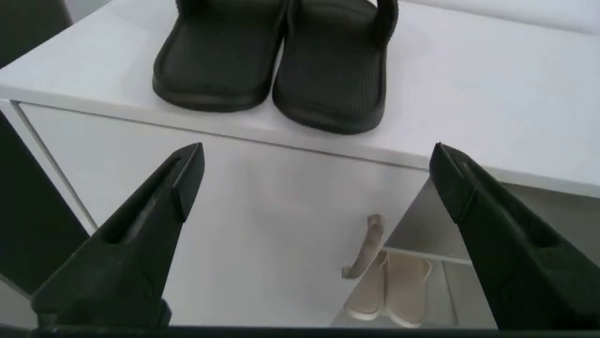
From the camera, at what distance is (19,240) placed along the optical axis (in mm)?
481

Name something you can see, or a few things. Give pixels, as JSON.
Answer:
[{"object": "black slippers", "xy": [328, 75]}, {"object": "cabinet", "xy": [526, 84]}]
